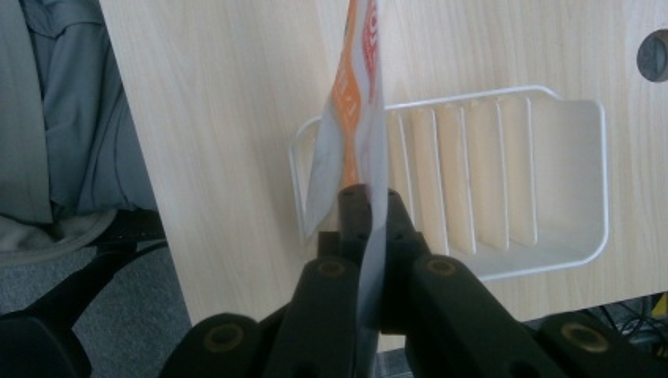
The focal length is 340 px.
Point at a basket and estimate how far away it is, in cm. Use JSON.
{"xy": [560, 158], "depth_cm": 27.9}
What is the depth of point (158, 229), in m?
0.507
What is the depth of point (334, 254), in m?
0.088
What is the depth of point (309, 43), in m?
0.316
